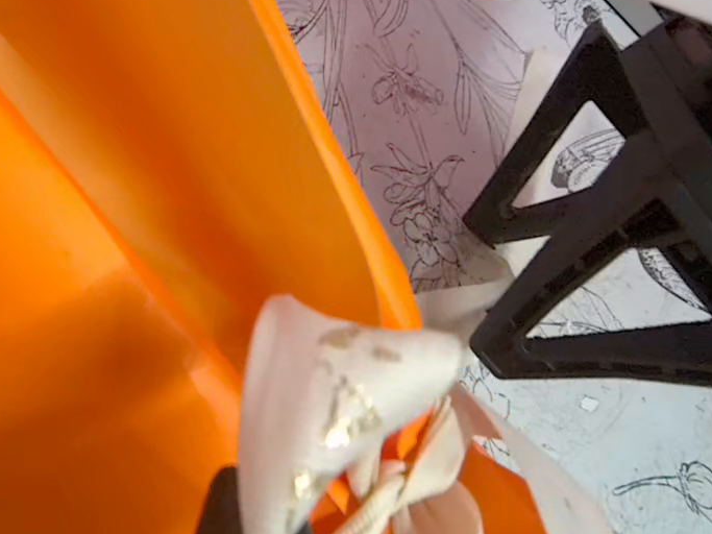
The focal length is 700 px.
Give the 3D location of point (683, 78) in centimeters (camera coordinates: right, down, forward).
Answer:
(8.2, -4.6, 18.7)

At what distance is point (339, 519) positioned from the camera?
0.385ft

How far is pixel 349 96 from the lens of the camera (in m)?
0.271

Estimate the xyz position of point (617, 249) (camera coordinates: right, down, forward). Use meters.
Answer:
(0.062, -0.006, 0.186)

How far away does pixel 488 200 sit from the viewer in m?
0.265

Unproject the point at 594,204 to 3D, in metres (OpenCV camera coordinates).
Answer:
(0.057, -0.016, 0.185)

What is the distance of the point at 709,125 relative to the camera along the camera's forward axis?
0.175 m

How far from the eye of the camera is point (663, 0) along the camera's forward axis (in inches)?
6.63

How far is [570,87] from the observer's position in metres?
0.241

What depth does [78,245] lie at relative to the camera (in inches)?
4.00

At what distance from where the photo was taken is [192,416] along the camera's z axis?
0.376 ft

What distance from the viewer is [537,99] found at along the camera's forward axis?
343 millimetres
